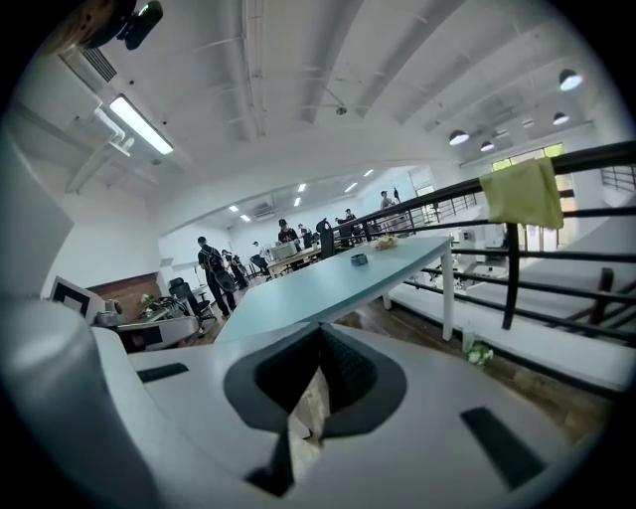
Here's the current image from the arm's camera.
Pixel column 419, row 141 sits 3.63m from the camera.
Pixel column 274, row 147 lies at a distance from pixel column 419, row 141 of about 4.45m.
Of pixel column 412, row 296 and pixel column 332, row 171, the more remote from the camera is pixel column 332, row 171.
Pixel column 332, row 171 and pixel column 276, row 266 are 2.35m apart.
Ranking pixel column 382, row 167 and pixel column 274, row 147 by depth, the farther comes out as pixel column 382, row 167.
Measured from the camera, pixel column 213, row 194 is 2.57m away.
